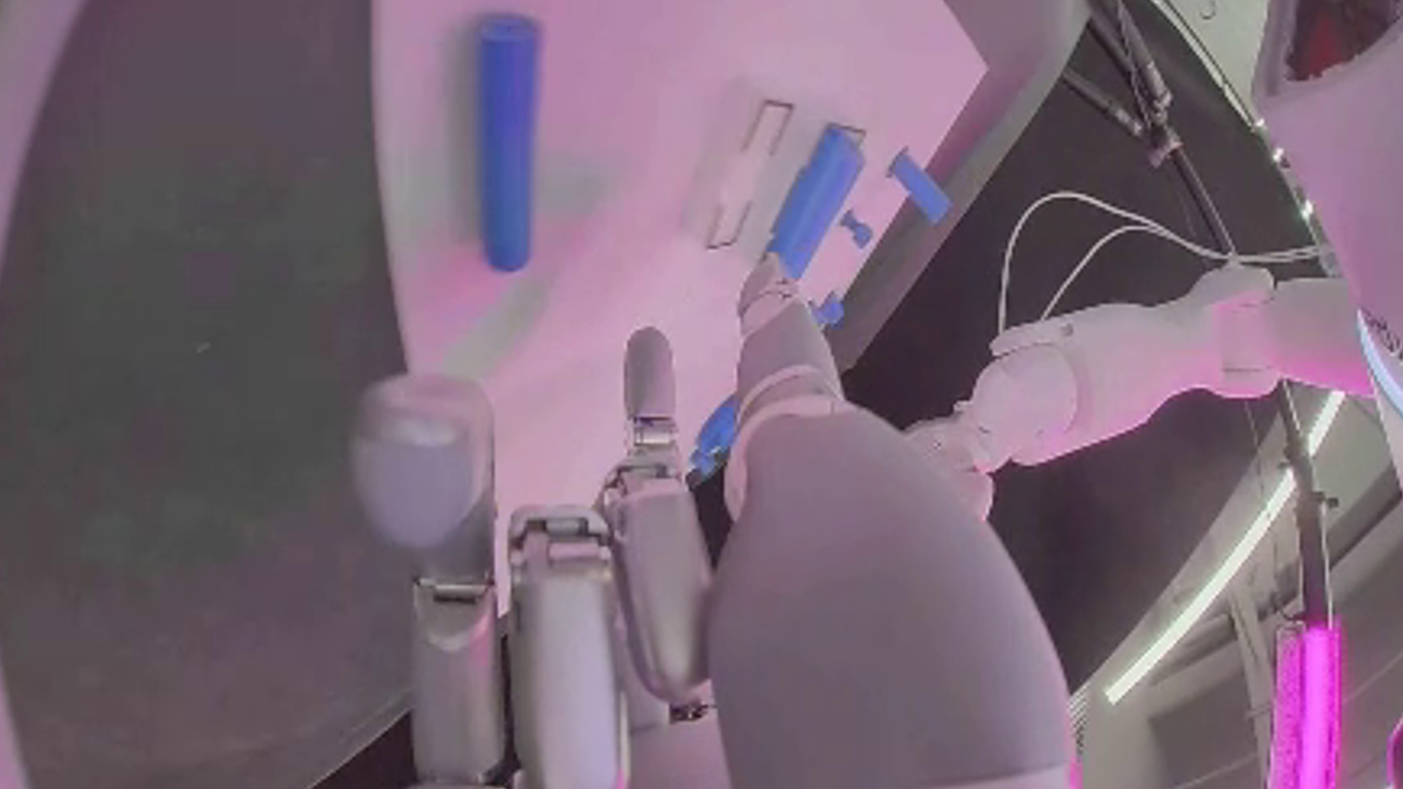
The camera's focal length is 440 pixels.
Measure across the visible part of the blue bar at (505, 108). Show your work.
Actual size ~ 4.7 cm
Opposite edges: (505, 17), (505, 270)
Size in the image = 270 - 17 = 253 px
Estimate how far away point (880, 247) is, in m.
0.402
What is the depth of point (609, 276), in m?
0.152
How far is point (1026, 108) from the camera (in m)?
0.449
